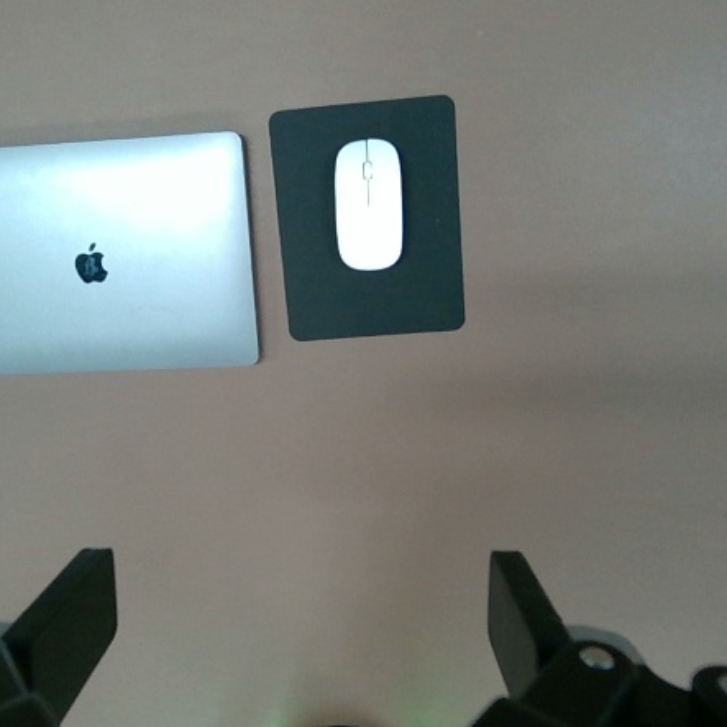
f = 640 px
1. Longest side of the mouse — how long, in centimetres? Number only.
11.5
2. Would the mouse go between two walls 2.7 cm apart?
No
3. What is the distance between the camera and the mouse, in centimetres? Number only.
56.6
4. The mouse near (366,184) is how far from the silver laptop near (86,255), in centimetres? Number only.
26.7
